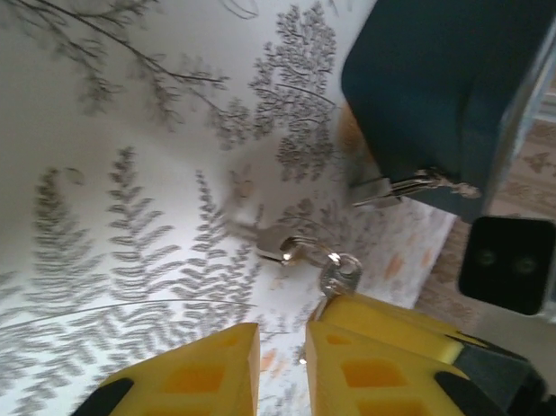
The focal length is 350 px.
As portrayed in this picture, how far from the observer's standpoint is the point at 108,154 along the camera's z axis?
0.305 feet

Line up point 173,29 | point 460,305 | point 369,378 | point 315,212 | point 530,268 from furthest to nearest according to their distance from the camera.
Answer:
1. point 460,305
2. point 315,212
3. point 530,268
4. point 173,29
5. point 369,378

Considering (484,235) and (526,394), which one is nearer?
(526,394)

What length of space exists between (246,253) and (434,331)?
0.087 m

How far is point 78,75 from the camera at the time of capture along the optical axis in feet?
0.264

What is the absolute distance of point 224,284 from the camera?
0.518 ft

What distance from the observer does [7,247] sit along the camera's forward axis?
0.082 meters

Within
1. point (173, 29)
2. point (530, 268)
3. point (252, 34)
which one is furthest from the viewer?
point (530, 268)

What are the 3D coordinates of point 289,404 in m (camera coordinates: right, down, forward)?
(0.010, 0.172, 0.303)

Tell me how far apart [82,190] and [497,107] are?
0.143 m

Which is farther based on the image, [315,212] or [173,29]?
[315,212]

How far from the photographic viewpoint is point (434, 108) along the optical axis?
149mm

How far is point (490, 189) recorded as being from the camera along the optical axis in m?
0.192

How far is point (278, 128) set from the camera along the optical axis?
14.7cm

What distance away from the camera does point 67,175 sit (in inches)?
3.42

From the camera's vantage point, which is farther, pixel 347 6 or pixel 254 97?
pixel 347 6

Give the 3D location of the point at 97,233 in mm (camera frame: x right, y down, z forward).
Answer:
(-51, 7, 99)

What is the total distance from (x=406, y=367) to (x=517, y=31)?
136 mm

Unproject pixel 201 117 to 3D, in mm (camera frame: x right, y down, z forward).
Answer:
(-25, -29, 113)

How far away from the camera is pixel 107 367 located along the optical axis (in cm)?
12.1

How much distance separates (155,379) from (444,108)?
0.143m

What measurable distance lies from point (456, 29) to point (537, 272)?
0.352ft

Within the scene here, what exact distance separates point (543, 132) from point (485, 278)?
76.5 cm
